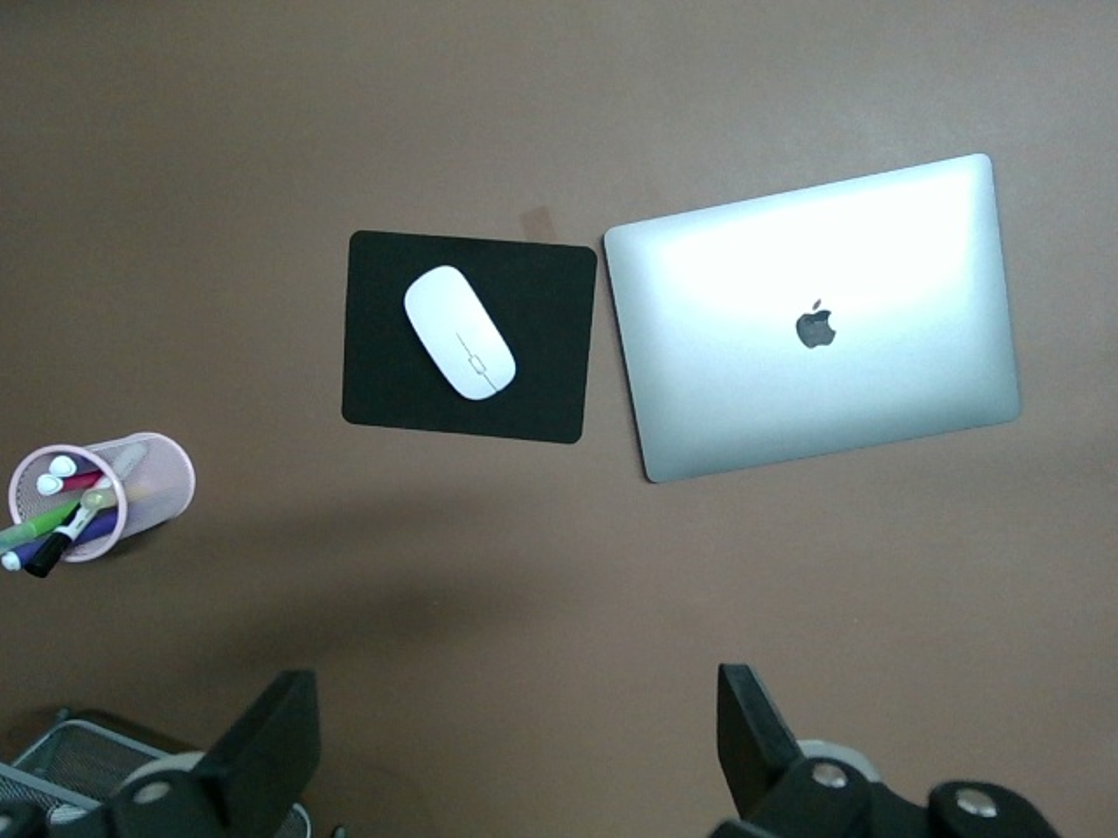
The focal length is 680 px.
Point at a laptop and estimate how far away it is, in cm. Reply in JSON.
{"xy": [828, 318], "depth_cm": 53.6}
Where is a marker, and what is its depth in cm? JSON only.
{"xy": [18, 557], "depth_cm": 46.6}
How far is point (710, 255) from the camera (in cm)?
53.6
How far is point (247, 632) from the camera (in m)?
0.61
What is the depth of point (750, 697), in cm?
13.1
